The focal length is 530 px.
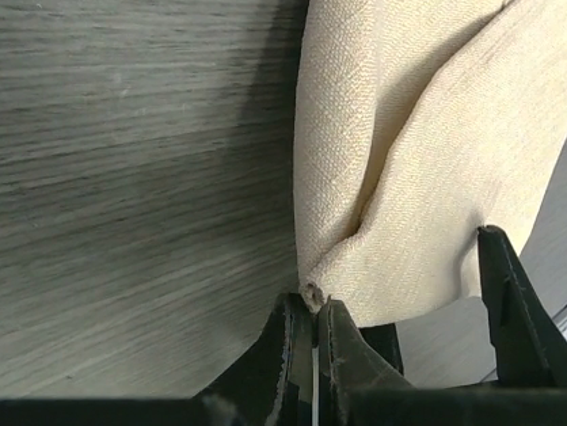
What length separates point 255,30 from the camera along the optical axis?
0.139 metres

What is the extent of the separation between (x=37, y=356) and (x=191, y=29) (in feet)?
0.303

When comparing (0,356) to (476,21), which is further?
(476,21)

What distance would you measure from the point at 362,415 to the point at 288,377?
0.165 feet

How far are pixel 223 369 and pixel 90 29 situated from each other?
5.33 inches

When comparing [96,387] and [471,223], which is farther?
[471,223]

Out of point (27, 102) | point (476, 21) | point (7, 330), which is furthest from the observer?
point (476, 21)

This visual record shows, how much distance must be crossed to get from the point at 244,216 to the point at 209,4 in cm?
6.6

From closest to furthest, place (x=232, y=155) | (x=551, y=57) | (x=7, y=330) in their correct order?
(x=7, y=330) → (x=232, y=155) → (x=551, y=57)

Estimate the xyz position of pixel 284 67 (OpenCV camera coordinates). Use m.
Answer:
(0.000, -0.041, 0.152)

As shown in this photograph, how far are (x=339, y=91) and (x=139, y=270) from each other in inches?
2.95

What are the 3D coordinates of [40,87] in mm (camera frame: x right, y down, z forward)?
(-48, -25, 111)

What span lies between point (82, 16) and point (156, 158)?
0.038m

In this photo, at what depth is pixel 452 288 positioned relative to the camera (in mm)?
244

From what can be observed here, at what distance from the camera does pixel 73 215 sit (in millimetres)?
130

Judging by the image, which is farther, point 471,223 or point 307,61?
point 471,223

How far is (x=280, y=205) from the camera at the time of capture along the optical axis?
0.180 metres

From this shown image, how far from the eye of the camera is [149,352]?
0.562 feet

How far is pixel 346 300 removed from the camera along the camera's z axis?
179mm

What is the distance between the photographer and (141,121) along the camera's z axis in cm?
13.0

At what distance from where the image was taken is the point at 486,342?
48.4 centimetres

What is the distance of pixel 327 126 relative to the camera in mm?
151

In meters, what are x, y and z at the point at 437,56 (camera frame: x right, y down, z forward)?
(0.055, -0.056, 0.188)
